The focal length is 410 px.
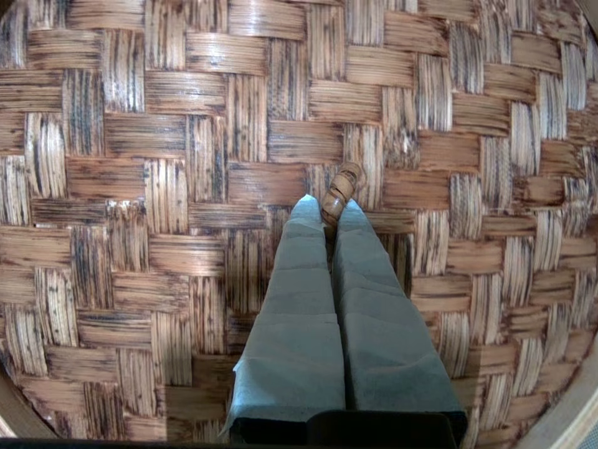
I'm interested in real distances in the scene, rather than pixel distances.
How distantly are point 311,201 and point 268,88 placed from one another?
1.70 inches

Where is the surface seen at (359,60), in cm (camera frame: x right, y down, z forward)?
(2.2, -6.0, 14.9)

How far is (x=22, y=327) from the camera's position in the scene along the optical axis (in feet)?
0.467

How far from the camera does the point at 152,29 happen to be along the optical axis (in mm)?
141

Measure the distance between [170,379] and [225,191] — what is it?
0.071 m

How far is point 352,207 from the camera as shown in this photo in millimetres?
147

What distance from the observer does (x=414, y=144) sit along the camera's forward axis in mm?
154

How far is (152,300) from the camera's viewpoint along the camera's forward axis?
5.70 inches

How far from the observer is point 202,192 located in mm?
144

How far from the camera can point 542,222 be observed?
0.161 metres

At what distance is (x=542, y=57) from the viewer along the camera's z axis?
16.0 centimetres

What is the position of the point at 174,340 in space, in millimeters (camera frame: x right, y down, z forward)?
(-45, 42, 145)

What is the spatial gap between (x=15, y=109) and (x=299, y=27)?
0.105 meters

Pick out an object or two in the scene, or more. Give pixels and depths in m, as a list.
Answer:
- small loop handle (342, 190): 0.149 m
